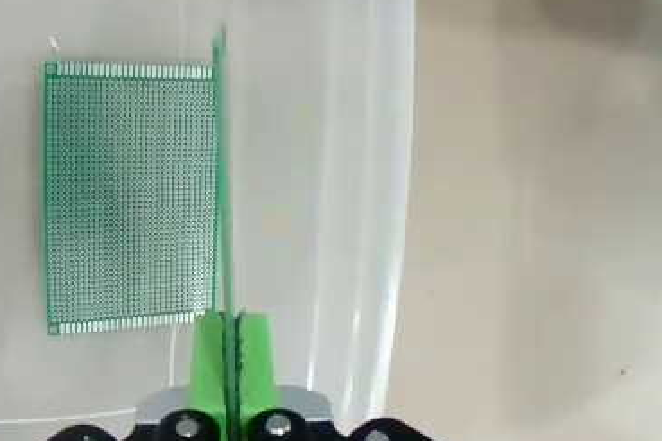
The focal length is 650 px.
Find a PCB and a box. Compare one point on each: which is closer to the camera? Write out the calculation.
PCB: pixel (131, 198), depth ≈ 28.1 cm
Box: pixel (377, 2), depth ≈ 21.2 cm
Depths: 21.2 < 28.1
Closer: box
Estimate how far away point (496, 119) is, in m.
0.36
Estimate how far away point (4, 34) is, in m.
0.25
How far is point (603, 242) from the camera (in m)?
0.42
